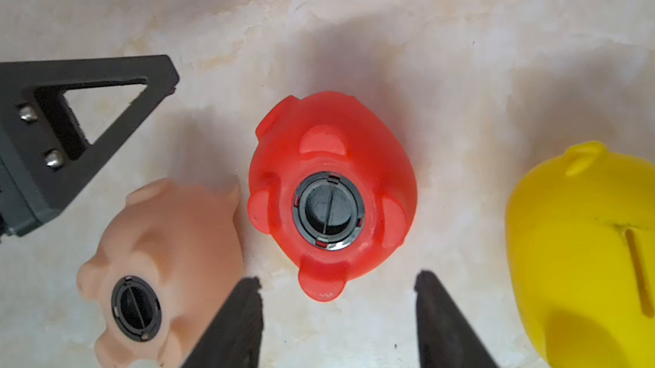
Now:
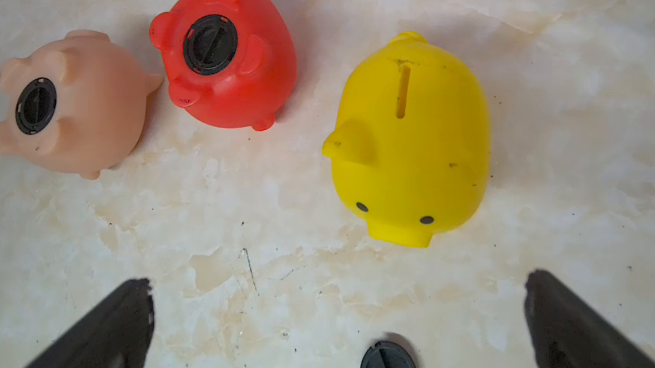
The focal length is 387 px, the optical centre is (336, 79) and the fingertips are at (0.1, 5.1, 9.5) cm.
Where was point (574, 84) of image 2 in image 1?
out of view
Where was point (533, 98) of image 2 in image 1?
out of view
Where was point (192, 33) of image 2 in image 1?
[300, 198]
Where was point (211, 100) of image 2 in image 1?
[348, 275]
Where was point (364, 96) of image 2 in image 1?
[583, 281]
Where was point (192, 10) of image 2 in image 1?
[289, 169]
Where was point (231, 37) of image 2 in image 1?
[352, 197]
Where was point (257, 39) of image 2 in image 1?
[391, 204]
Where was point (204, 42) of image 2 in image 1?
[318, 204]
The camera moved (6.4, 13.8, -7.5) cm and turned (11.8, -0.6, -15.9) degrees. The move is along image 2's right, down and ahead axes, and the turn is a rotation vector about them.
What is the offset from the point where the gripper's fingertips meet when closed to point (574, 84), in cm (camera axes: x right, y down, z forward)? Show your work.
Match in image 1: out of view, so can't triangulate
Depth ≈ 28.9 cm
Right of the camera = (x - centre x) × depth / focal length = (574 - 336) × 28.9 / 387 = 17.8 cm
Down from the camera = (y - centre y) × depth / focal length = (84 - 79) × 28.9 / 387 = 0.4 cm
From the fingertips = (right, down, depth) - fingertips = (17.8, 0.4, 28.9) - (0.1, 5.1, 9.5) = (17.7, -4.7, 19.4) cm
Would closing now pinch that exact spot? no
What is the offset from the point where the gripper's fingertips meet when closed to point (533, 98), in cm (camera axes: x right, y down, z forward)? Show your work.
Match in image 1: out of view, so can't triangulate
Depth ≈ 29.4 cm
Right of the camera = (x - centre x) × depth / focal length = (533 - 336) × 29.4 / 387 = 15.0 cm
Down from the camera = (y - centre y) × depth / focal length = (98 - 79) × 29.4 / 387 = 1.4 cm
From the fingertips = (right, down, depth) - fingertips = (15.0, 1.4, 29.4) - (0.1, 5.1, 9.5) = (14.9, -3.7, 19.9) cm
Would closing now pinch that exact spot? no
